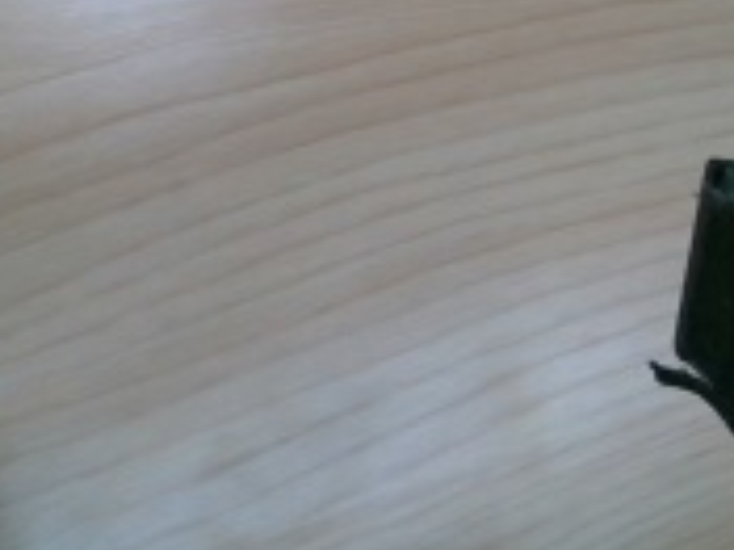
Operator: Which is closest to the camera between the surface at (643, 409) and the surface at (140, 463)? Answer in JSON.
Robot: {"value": "surface at (140, 463)"}
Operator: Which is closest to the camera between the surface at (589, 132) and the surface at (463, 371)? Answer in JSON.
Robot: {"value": "surface at (463, 371)"}
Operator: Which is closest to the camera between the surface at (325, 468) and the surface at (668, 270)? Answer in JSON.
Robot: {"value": "surface at (325, 468)"}
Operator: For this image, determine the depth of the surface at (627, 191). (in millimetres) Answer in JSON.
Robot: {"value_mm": 168}
